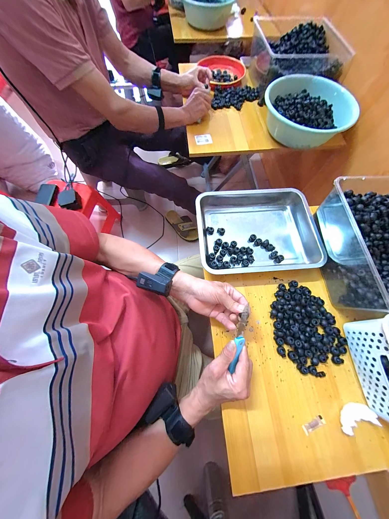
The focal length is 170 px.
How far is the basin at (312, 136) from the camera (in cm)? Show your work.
Edges: (266, 111), (359, 111)
Physical size ≈ 33.0 cm
Apparent size = 359 − 266 = 93 px
Depth = focal length × physical size ÷ apparent size = 170 × 33.0 ÷ 93 = 60.3 cm
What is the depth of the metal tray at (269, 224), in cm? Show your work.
Edges: (198, 234), (316, 226)
Physical size ≈ 32.6 cm
Apparent size = √((316 − 198)² + (234 − 226)²) = 118 px
Depth = focal length × physical size ÷ apparent size = 170 × 32.6 ÷ 118 = 47.0 cm
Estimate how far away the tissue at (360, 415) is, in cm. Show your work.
Edges: (341, 427), (377, 416)
Physical size ≈ 7.4 cm
Apparent size = √((377 − 341)² + (427 − 416)²) = 38 px
Depth = focal length × physical size ÷ apparent size = 170 × 7.4 ÷ 38 = 33.1 cm
